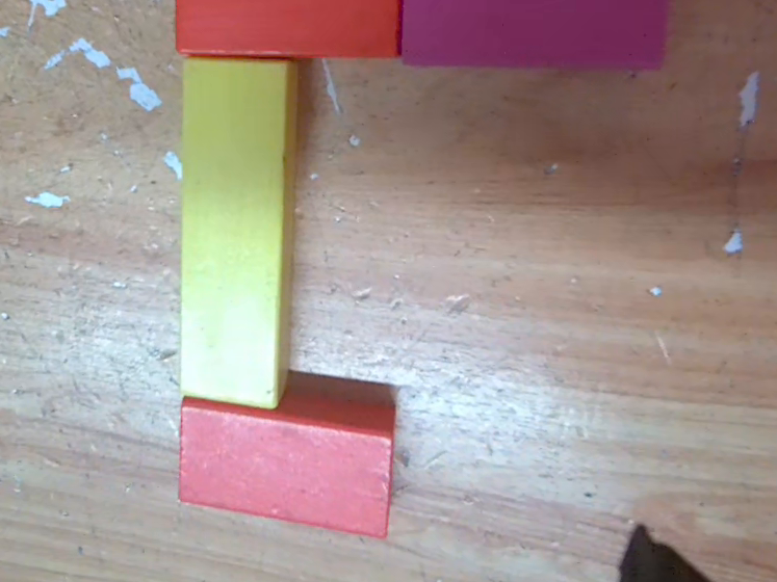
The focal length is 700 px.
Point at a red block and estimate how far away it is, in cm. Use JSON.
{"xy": [285, 467], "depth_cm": 19.4}
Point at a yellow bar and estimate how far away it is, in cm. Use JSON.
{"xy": [235, 230], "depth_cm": 18.9}
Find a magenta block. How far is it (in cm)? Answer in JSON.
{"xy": [536, 2], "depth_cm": 16.5}
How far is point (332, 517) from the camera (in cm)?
19.3
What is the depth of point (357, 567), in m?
0.21
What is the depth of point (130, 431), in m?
0.22
